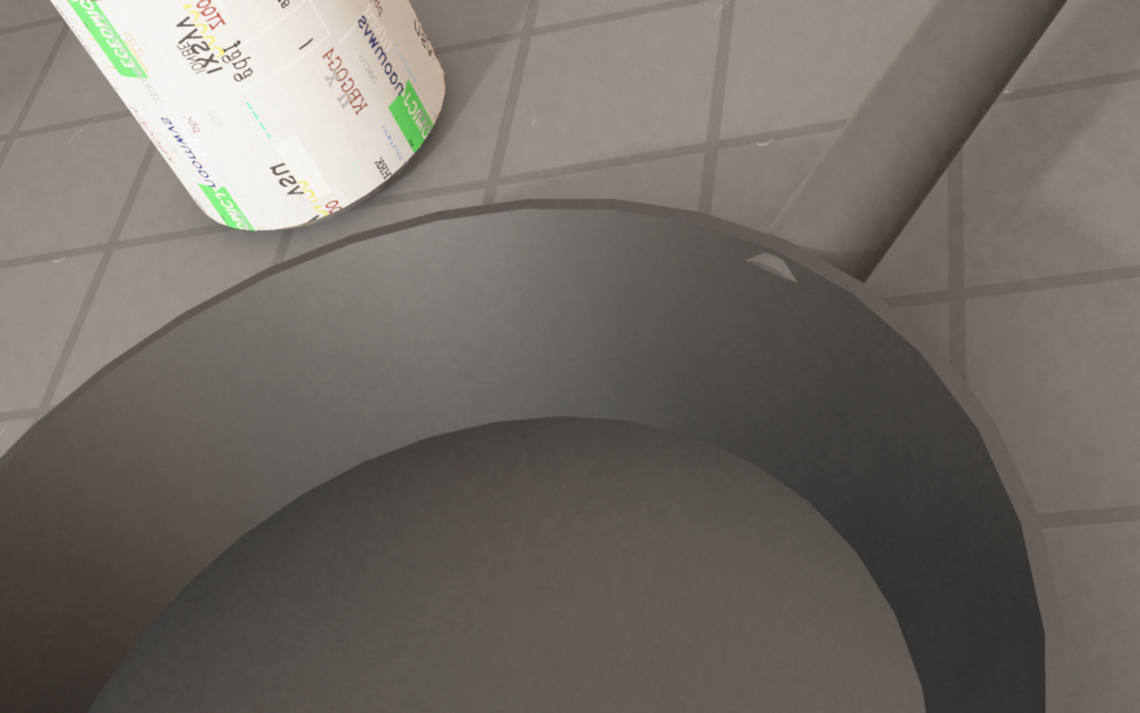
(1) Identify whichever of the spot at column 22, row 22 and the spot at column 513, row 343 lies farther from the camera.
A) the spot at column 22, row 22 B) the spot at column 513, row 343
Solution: A)
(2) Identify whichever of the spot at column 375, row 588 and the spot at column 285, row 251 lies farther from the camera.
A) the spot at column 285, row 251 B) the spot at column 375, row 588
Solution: A)
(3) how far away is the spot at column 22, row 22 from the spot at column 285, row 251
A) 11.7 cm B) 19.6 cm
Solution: B)
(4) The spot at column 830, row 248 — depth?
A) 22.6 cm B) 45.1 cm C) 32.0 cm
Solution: C)
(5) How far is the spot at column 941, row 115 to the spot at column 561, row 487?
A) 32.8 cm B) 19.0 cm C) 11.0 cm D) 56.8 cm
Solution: C)
